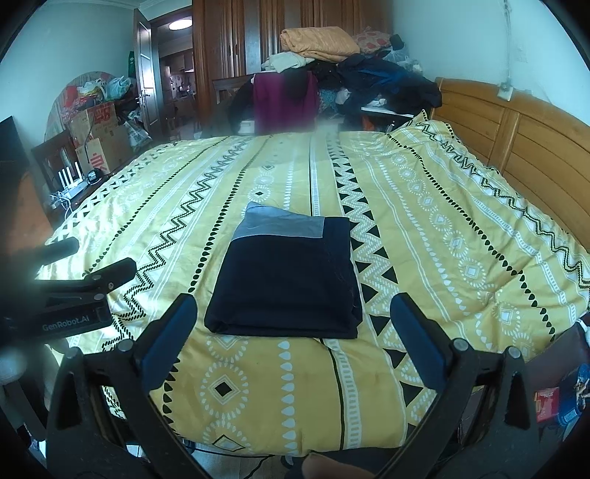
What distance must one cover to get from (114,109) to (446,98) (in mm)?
2576

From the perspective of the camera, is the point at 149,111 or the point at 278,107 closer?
the point at 278,107

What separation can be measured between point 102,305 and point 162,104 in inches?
132.77

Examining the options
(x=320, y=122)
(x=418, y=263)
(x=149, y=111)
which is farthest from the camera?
(x=149, y=111)

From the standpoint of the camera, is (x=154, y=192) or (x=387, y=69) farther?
(x=387, y=69)

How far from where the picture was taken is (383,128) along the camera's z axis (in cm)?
128.3

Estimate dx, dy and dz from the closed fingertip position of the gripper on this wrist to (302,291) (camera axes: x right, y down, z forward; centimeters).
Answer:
(1.9, 5.5, 23.4)

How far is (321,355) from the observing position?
300 mm

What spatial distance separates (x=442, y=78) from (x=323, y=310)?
5.055 ft

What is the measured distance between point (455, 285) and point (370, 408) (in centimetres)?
31.0

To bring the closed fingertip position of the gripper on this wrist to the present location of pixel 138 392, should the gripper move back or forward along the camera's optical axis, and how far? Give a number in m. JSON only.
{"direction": "back", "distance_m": 0.086}

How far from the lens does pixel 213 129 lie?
1.613 m

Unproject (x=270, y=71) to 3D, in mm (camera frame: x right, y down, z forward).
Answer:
(-137, -1160, 1293)

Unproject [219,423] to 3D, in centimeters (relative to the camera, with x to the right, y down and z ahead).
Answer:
(-9.3, 24.7, 21.0)

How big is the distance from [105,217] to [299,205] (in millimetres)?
688

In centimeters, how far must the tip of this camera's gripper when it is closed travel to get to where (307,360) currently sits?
22.2

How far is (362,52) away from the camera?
49.31 inches

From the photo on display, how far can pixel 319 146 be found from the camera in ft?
3.479

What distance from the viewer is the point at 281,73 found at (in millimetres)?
1275

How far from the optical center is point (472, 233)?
0.452m

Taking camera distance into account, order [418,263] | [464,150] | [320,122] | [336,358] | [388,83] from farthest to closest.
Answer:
[320,122] > [388,83] > [464,150] > [418,263] > [336,358]

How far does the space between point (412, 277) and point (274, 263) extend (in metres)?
0.278

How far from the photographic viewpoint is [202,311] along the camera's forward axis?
1.199 ft

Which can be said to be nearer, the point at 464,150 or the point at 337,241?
the point at 337,241

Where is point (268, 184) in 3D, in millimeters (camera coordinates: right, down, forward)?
(-72, -168, 738)

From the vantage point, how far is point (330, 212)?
606 mm

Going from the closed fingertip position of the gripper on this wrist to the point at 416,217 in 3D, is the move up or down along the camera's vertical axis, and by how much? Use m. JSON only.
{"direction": "up", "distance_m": 0.085}
